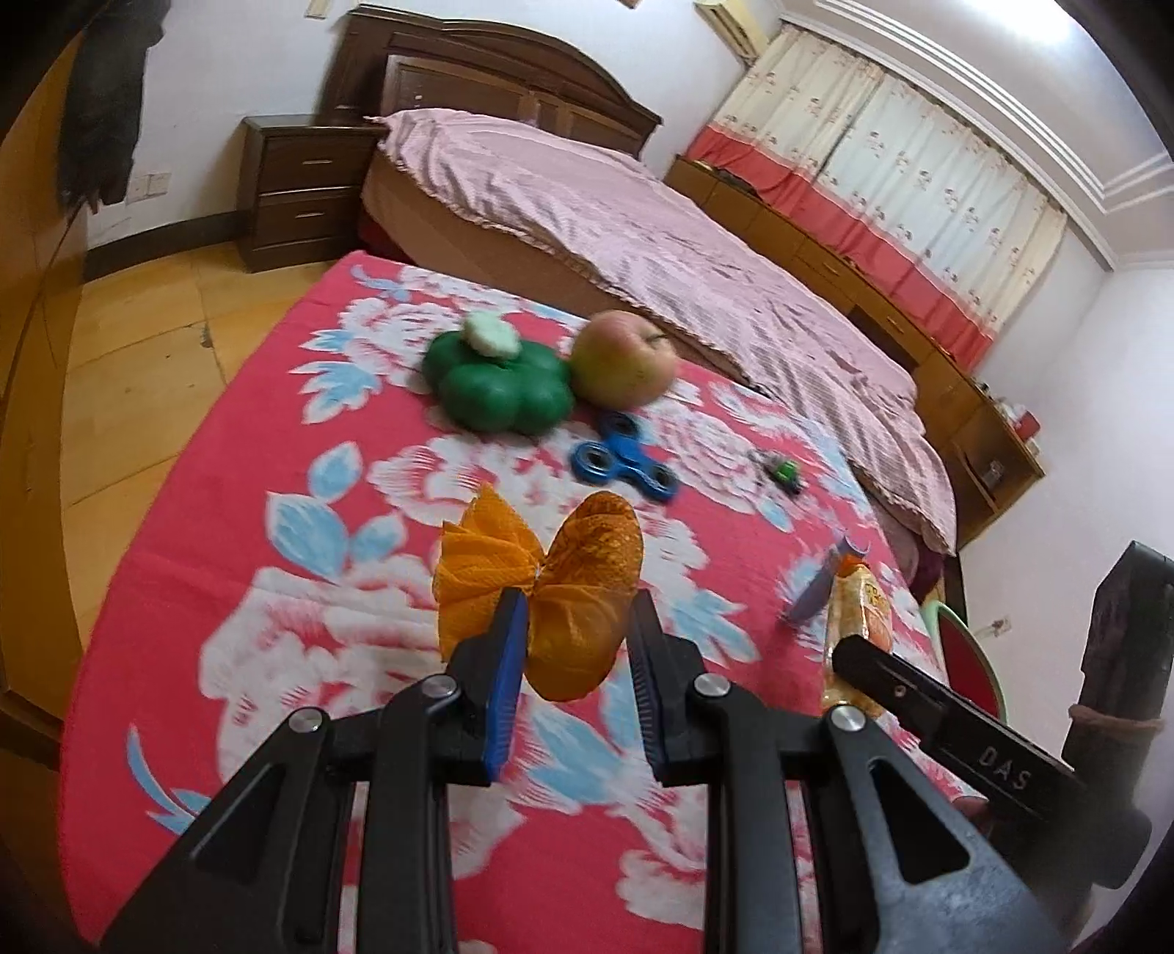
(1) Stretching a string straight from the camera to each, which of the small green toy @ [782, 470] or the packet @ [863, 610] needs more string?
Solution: the small green toy
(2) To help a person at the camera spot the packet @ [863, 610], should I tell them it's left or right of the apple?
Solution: right
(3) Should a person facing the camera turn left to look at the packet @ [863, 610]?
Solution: yes
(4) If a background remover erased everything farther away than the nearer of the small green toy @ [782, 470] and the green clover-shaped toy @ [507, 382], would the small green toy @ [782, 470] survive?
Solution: no
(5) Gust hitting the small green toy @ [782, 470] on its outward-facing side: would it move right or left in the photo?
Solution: left
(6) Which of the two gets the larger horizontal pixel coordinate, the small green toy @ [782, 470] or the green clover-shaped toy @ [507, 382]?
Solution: the small green toy
